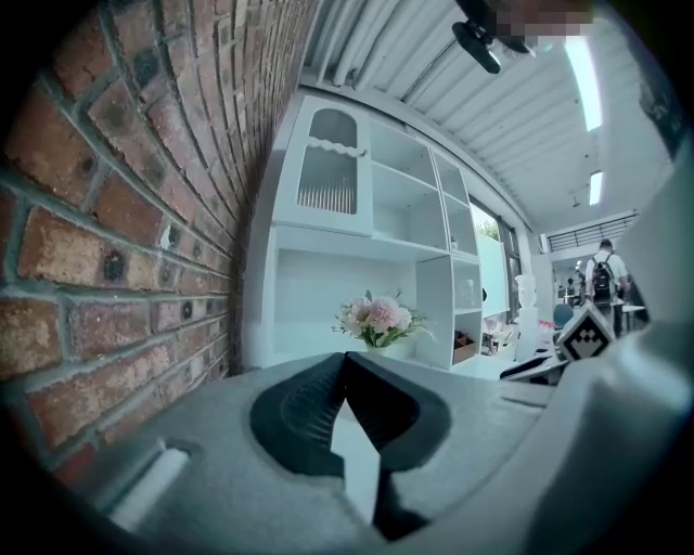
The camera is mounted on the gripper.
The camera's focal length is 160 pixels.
(1) Quick one: depth of the point at <322, 278>?
(A) 70 inches
(B) 29 inches
(C) 45 inches
Solution: (B) 29 inches
(2) From where the camera sits, does the point at <463, 246> lie nearer than the point at <249, 276>?
(A) No
(B) Yes
Solution: (A) No
(3) checking depth order, the point at <416, 199> or the point at <270, 296> nearer the camera?
(A) the point at <270, 296>
(B) the point at <416, 199>
Solution: (A) the point at <270, 296>
(4) Pick the farther one: the point at <304, 131> or the point at <451, 383>.
(A) the point at <304, 131>
(B) the point at <451, 383>
Solution: (A) the point at <304, 131>
